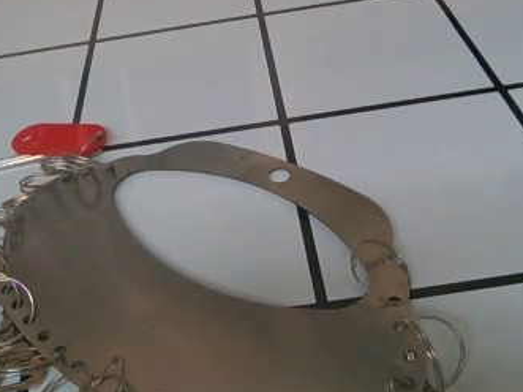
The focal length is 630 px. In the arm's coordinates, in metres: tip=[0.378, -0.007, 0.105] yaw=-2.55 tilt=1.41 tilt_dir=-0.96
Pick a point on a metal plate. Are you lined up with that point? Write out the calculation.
Metal plate: pixel (264, 375)
Spot straight below the gripper: below the picture
Gap right in the picture ≈ -0.005 m
Gap up in the picture ≈ 0.053 m
Picture right, in the arm's axes = (cos(yaw), sin(yaw)) = (cos(-2.55), sin(-2.55)) = (-0.830, -0.558)
Picture up, in the arm's axes = (-sin(yaw), cos(yaw)) = (0.558, -0.830)
Move = gap right · picture right + gap up · picture up = -0.005 · (-0.830, -0.558) + 0.053 · (0.558, -0.830) = (0.034, -0.041) m
New position = tip + move = (0.378, -0.007) + (0.034, -0.041) = (0.412, -0.048) m
Distance to move = √(0.034² + (-0.041)²) = 0.053 m
Lined up (within 0.02 m)? 0.053 ≥ 0.02, so no
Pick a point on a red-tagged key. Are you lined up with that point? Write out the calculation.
Red-tagged key: pixel (43, 138)
Spot straight below the gripper: below the picture
Gap right in the picture ≈ -0.105 m
Gap up in the picture ≈ 0.181 m
Picture right, in the arm's axes = (cos(yaw), sin(yaw)) = (cos(-2.55), sin(-2.55)) = (-0.830, -0.558)
Picture up, in the arm's axes = (-sin(yaw), cos(yaw)) = (0.558, -0.830)
Move = gap right · picture right + gap up · picture up = -0.105 · (-0.830, -0.558) + 0.181 · (0.558, -0.830) = (0.188, -0.092) m
New position = tip + move = (0.378, -0.007) + (0.188, -0.092) = (0.566, -0.099) m
Distance to move = √(0.188² + (-0.092)²) = 0.209 m
Lined up (within 0.02 m)? 0.209 ≥ 0.02, so no
